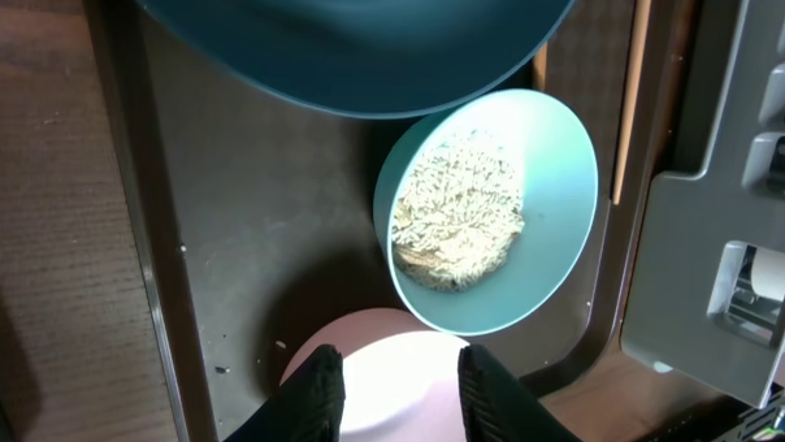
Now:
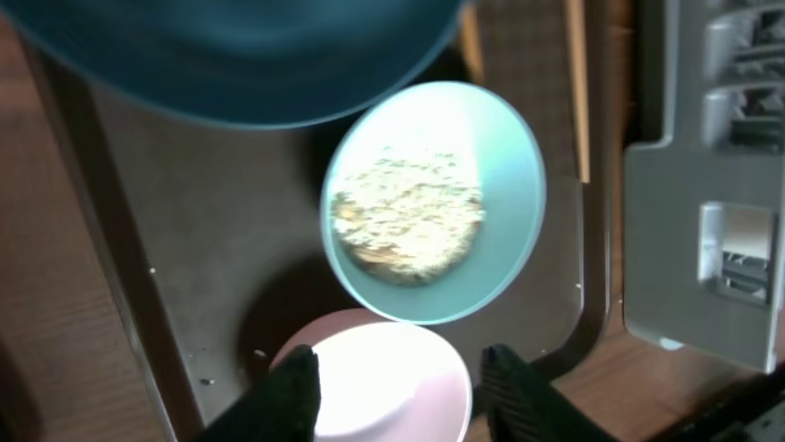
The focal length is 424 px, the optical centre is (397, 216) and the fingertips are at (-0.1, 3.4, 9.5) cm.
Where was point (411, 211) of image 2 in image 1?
[458, 215]
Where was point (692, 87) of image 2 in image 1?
[742, 127]
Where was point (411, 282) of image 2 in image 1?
[446, 288]
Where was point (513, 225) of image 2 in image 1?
[556, 242]
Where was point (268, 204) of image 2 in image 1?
[314, 192]
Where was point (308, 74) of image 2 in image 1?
[386, 63]
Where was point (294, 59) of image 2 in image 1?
[370, 43]
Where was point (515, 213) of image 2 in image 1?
[558, 230]
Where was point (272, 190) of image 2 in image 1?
[320, 178]
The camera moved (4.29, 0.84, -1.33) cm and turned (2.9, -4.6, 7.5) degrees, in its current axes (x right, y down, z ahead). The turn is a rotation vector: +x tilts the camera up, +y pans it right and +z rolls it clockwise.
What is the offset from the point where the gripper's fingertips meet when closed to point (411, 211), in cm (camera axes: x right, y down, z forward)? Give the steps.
In image 1: (458, 215)
Lens distortion: small
Corrected for the turn = (458, 215) rotated by (-2.9, 4.6, -7.5) degrees = (494, 226)
Disparity in x = 494 − 411 = 83 px
Pixels from centre = 494 − 397 = 97 px
Depth = (focal length × move right − pixels from centre × move ahead) / disparity = (424 × 4.29 − 97 × (-1.33)) / 83 = (1818.96 − (-129.01)) / 83 = 1947.97 / 83 = 23.5 cm
Right of the camera = (x − centre x) × depth / focal length = (411 − 397) × 23.5 / 424 = 0.8 cm
Down from the camera = (y − centre y) × depth / focal length = (211 − 216) × 23.5 / 424 = -0.3 cm
From the fingertips = (right, down, depth) − fingertips = (0.8, -0.3, 23.5) − (-0.1, 3.4, 9.5) = (0.9, -3.7, 14.0) cm
Would the fingertips close on that exact spot? no
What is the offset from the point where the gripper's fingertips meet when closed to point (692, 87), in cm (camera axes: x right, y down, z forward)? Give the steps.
In image 1: (742, 127)
Lens distortion: small
Corrected for the turn = (742, 127) rotated by (-2.9, 4.6, -7.5) degrees = (783, 95)
Disparity in x = 783 − 692 = 91 px
Pixels from centre = 783 − 397 = 386 px
Depth = (focal length × move right − pixels from centre × move ahead) / disparity = (424 × 4.29 − 386 × (-1.33)) / 91 = (1818.96 − (-513.38)) / 91 = 2332.34 / 91 = 25.6 cm
Right of the camera ≈ 18.1 cm
Down from the camera ≈ -7.9 cm
From the fingertips = (right, down, depth) − fingertips = (18.1, -7.9, 25.6) − (-0.1, 3.4, 9.5) = (18.2, -11.3, 16.1) cm
Would the fingertips close on that exact spot? no
